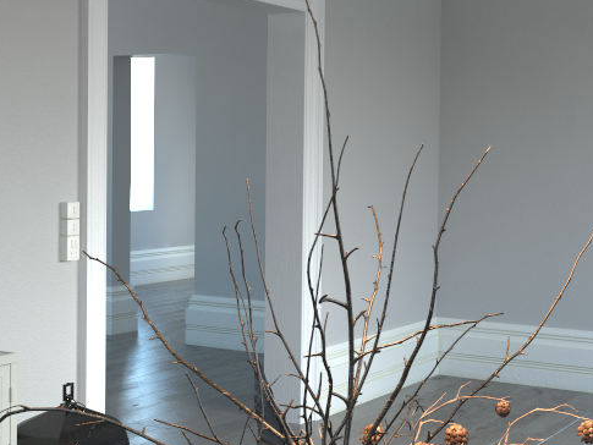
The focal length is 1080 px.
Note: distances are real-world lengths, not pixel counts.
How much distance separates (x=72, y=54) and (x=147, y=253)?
7.48 m

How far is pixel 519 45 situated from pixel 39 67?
3323 mm

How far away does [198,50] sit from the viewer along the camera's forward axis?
7.74 m

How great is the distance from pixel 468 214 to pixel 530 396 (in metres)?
1.20

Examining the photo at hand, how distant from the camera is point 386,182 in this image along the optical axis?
618cm

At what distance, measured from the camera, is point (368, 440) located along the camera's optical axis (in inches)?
53.7

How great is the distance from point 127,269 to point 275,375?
3100mm

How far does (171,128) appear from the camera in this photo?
11.8 meters

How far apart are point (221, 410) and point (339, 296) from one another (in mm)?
861

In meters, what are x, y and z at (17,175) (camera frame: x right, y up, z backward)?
(-0.98, 0.17, -3.94)

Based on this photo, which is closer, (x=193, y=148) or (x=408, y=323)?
(x=408, y=323)

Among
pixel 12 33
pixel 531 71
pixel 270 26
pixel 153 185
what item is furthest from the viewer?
pixel 153 185

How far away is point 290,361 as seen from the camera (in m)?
5.53

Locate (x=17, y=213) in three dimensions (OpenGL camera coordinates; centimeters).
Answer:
(-98, 3, -395)

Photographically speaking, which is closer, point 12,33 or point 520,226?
point 12,33

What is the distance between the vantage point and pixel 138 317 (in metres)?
9.16

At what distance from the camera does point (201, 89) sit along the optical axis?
7739 mm

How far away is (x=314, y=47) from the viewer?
17.9 ft

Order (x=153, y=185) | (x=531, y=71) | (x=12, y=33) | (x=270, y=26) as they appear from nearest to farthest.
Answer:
1. (x=12, y=33)
2. (x=270, y=26)
3. (x=531, y=71)
4. (x=153, y=185)

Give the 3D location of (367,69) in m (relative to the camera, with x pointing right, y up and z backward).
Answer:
(0.39, 0.85, -5.94)

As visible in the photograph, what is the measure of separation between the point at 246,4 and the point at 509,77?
1979mm

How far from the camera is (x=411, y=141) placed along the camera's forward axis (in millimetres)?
6410

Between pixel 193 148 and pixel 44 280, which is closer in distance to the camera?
pixel 44 280
